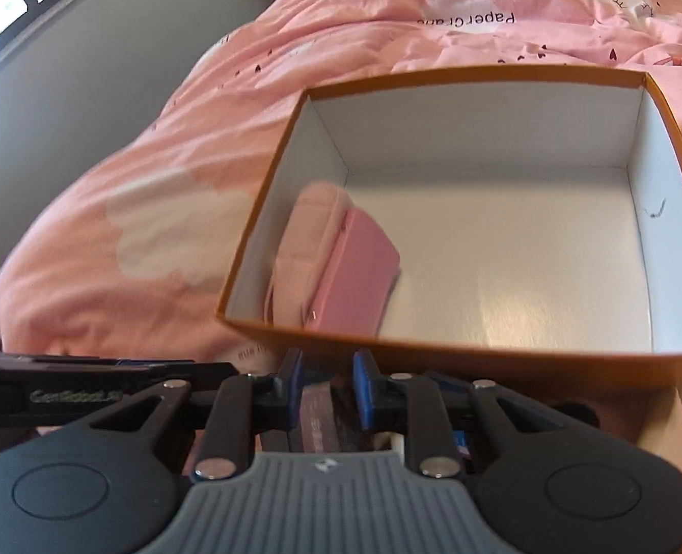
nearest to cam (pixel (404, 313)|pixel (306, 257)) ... pixel (306, 257)
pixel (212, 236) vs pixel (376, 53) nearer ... pixel (212, 236)
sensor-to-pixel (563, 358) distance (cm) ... 15.0
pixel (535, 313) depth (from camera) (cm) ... 26.6
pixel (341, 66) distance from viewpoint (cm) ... 41.3
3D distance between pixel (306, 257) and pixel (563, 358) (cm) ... 17.4
